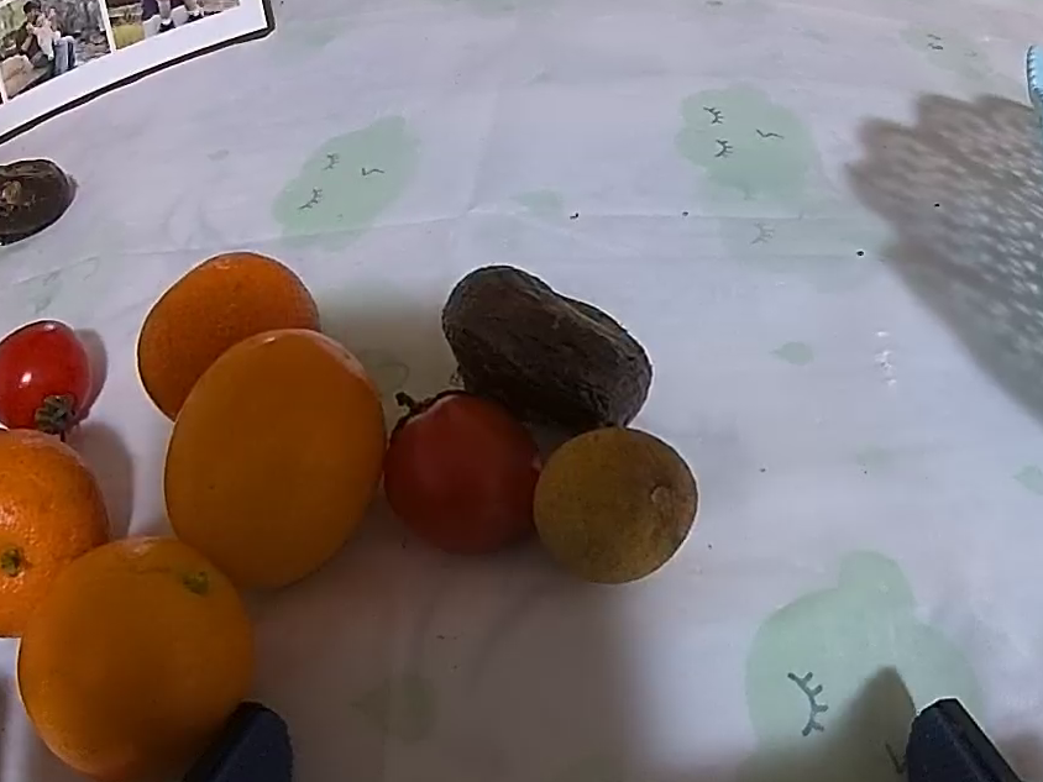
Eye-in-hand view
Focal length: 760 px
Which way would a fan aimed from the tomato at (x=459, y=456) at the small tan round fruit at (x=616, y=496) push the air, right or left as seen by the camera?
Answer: right
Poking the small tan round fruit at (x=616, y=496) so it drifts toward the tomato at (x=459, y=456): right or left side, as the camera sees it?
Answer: right
